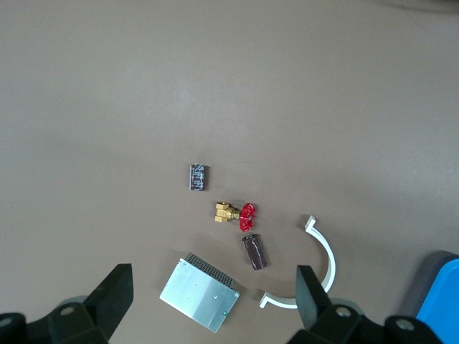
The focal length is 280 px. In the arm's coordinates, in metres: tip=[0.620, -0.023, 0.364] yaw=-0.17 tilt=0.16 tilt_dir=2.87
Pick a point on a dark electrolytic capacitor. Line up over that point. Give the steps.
Dark electrolytic capacitor: at (251, 240)
Spot straight below the gripper: (256, 193)
Gap right in the image ≈ -0.010 m
Gap up in the image ≈ -0.086 m
Image right, in the arm's axes = (cos(yaw), sin(yaw)) = (cos(-0.17), sin(-0.17)) = (0.986, -0.169)
Image up, in the arm's axes = (-sin(yaw), cos(yaw)) = (0.169, 0.986)
Move = gap right * image right + gap up * image up = -0.010 * (0.986, -0.169) + (-0.086) * (0.169, 0.986) = (-0.024, -0.083) m
New position = tip + move = (0.620, -0.023) + (-0.024, -0.083) = (0.596, -0.106) m
Distance to move = sqrt((-0.024)^2 + (-0.083)^2) = 0.086 m
Lined up before moving (within 0.02 m)? 0.086 >= 0.02, so no
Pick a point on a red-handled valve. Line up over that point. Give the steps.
Red-handled valve: at (247, 213)
Spot straight below the gripper: (256, 193)
Gap right in the image ≈ -0.014 m
Gap up in the image ≈ -0.031 m
Image right, in the arm's axes = (cos(yaw), sin(yaw)) = (cos(-0.17), sin(-0.17)) = (0.986, -0.169)
Image up, in the arm's axes = (-sin(yaw), cos(yaw)) = (0.169, 0.986)
Move = gap right * image right + gap up * image up = -0.014 * (0.986, -0.169) + (-0.031) * (0.169, 0.986) = (-0.019, -0.028) m
New position = tip + move = (0.620, -0.023) + (-0.019, -0.028) = (0.601, -0.051) m
Distance to move = sqrt((-0.019)^2 + (-0.028)^2) = 0.034 m
Lined up before moving (within 0.02 m)? 0.034 >= 0.02, so no
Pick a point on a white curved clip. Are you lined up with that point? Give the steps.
White curved clip: at (285, 302)
Spot straight below the gripper: (256, 193)
Gap right in the image ≈ 0.053 m
Gap up in the image ≈ -0.207 m
Image right, in the arm's axes = (cos(yaw), sin(yaw)) = (cos(-0.17), sin(-0.17)) = (0.986, -0.169)
Image up, in the arm's axes = (-sin(yaw), cos(yaw)) = (0.169, 0.986)
Move = gap right * image right + gap up * image up = 0.053 * (0.986, -0.169) + (-0.207) * (0.169, 0.986) = (0.017, -0.213) m
New position = tip + move = (0.620, -0.023) + (0.017, -0.213) = (0.637, -0.236) m
Distance to move = sqrt(0.017^2 + (-0.213)^2) = 0.214 m
Lined up (within 0.02 m)? 0.214 >= 0.02, so no
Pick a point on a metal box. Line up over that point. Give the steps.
Metal box: at (198, 289)
Spot straight below the gripper: (256, 193)
Gap right in the image ≈ -0.111 m
Gap up in the image ≈ -0.181 m
Image right, in the arm's axes = (cos(yaw), sin(yaw)) = (cos(-0.17), sin(-0.17)) = (0.986, -0.169)
Image up, in the arm's axes = (-sin(yaw), cos(yaw)) = (0.169, 0.986)
Move = gap right * image right + gap up * image up = -0.111 * (0.986, -0.169) + (-0.181) * (0.169, 0.986) = (-0.140, -0.160) m
New position = tip + move = (0.620, -0.023) + (-0.140, -0.160) = (0.480, -0.183) m
Distance to move = sqrt((-0.140)^2 + (-0.160)^2) = 0.213 m
Lined up before moving (within 0.02 m)? 0.213 >= 0.02, so no
